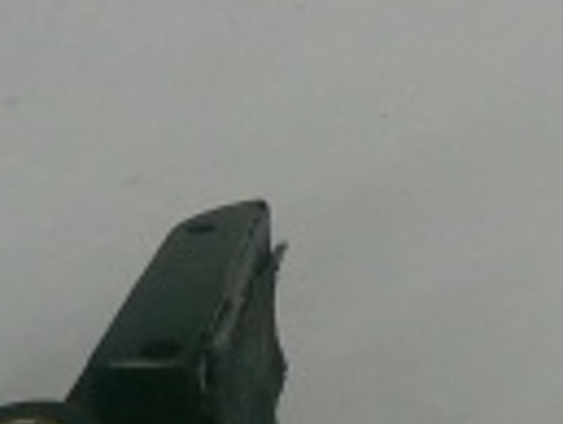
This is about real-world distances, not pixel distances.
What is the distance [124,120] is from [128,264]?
3.4 centimetres

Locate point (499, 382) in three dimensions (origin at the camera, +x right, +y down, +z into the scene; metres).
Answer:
(0.042, 0.033, 0.178)

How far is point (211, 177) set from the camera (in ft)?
0.65

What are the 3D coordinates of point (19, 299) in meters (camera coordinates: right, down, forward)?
(-0.048, 0.017, 0.182)

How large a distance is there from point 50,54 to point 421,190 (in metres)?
0.08

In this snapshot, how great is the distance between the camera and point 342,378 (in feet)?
0.58

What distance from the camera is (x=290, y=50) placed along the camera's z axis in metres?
0.22

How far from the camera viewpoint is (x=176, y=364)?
0.08 metres

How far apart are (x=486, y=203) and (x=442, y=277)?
21mm

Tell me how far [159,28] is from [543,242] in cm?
9.7

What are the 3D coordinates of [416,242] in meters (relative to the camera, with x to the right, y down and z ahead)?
(0.028, 0.006, 0.194)

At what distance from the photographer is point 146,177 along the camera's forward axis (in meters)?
0.20

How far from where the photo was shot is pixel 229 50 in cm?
21.7

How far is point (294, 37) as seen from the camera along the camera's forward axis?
22.1 cm

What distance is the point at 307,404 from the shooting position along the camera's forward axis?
0.17 meters

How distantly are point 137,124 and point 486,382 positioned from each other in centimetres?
8.9

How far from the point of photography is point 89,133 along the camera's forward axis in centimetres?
20.3

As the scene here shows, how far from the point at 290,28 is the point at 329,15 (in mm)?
10
